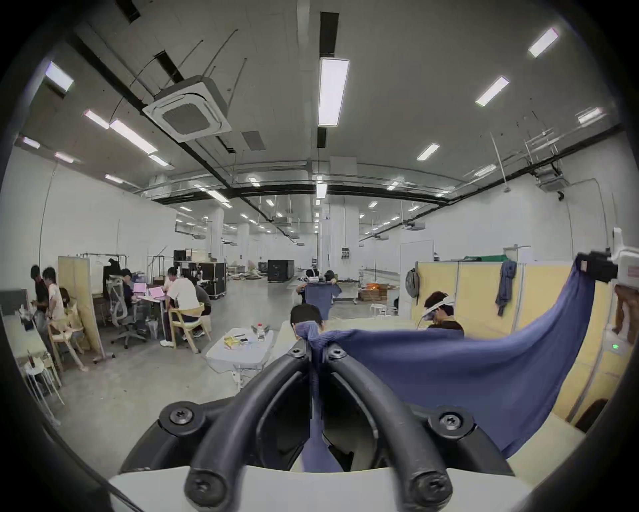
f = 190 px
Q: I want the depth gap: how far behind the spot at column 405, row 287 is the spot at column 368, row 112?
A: 3.4 ft
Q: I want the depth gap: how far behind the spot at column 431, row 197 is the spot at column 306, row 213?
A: 5.7 ft
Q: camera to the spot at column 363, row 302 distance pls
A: 20.1 ft
